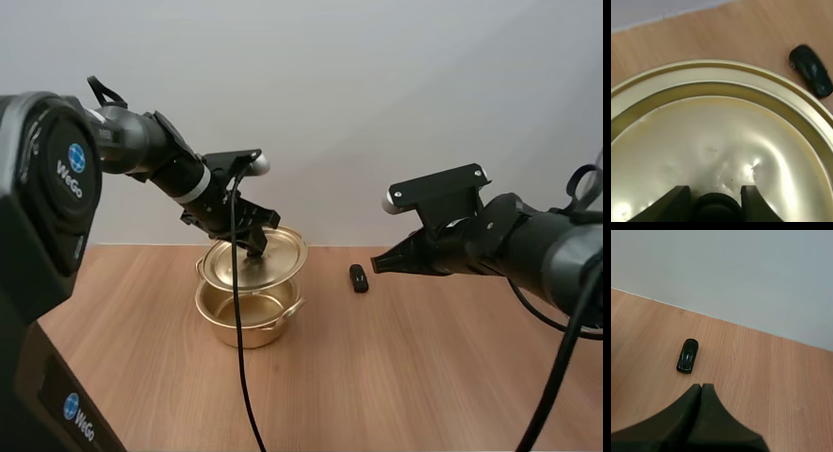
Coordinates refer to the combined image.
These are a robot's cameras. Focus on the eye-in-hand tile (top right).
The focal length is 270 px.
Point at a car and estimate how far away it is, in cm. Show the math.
Position in the image: (811, 70)
Opposite edges: (795, 48), (828, 95)
Apparent size = √((828 − 795)² + (95 − 48)²) = 57 px
Physical size ≈ 6.7 cm
Depth = focal length × physical size ÷ apparent size = 270 × 6.7 ÷ 57 = 31.7 cm
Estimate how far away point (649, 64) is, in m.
0.280
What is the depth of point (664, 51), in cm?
28.8
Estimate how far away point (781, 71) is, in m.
0.316
